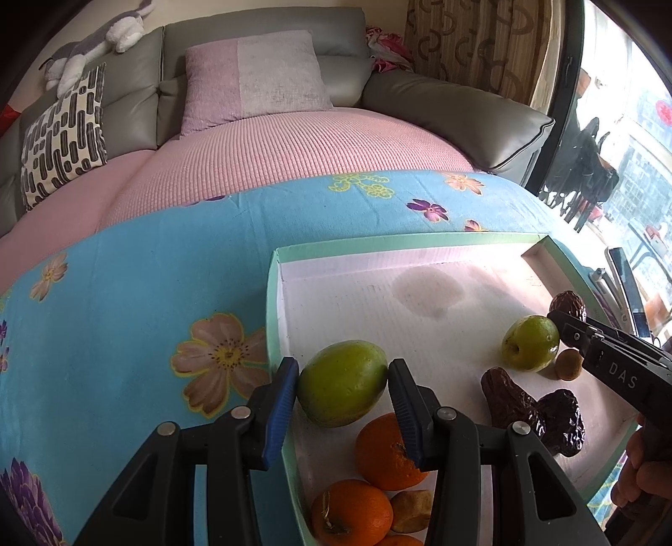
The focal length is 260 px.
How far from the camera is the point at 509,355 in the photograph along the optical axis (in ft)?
0.454

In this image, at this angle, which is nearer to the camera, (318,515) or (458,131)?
(318,515)

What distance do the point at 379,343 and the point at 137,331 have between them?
0.590 ft

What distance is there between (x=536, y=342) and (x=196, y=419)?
0.689 ft

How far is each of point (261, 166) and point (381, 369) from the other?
0.332 m

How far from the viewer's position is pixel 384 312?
0.574 ft

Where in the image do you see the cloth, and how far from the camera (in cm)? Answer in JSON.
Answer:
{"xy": [147, 273], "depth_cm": 18.4}

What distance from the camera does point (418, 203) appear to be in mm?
275

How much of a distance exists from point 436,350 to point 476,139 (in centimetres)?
52.7

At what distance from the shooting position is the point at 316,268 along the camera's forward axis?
18.4cm

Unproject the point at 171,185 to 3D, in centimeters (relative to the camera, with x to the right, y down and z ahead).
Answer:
(-25.2, -16.6, 29.7)

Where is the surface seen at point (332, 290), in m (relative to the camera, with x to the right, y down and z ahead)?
(-0.006, -0.005, 0.184)

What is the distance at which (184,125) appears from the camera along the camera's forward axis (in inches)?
17.63

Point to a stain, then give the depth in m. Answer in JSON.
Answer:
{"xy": [424, 289], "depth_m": 0.190}

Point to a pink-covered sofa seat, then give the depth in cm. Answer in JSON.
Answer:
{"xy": [273, 159], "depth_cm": 33.6}

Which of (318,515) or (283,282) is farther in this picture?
(283,282)

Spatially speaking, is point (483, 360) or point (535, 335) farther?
point (483, 360)

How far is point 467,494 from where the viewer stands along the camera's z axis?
1.68 inches

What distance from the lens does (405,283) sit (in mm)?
192

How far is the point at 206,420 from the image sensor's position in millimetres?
123

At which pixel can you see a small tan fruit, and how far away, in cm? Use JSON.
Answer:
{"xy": [414, 510], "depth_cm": 8.2}

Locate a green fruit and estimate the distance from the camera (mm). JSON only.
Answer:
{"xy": [342, 384], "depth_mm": 105}
